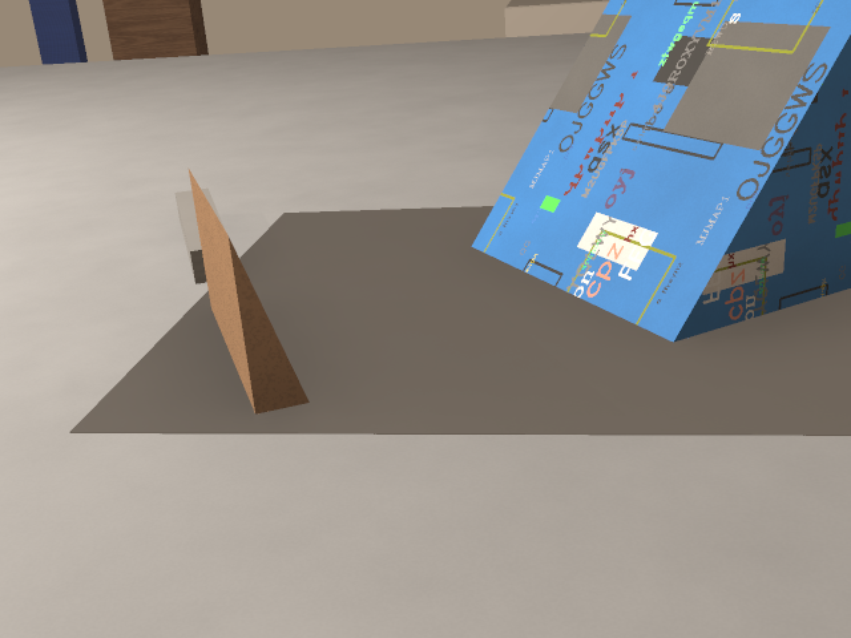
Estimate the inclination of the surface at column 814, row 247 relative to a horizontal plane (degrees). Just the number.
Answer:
90
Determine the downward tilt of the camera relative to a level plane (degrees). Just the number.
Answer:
22
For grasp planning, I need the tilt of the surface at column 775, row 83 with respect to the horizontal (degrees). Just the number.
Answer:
52
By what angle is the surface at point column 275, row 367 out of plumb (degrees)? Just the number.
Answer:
0
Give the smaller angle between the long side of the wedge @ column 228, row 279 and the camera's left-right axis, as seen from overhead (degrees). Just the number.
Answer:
71
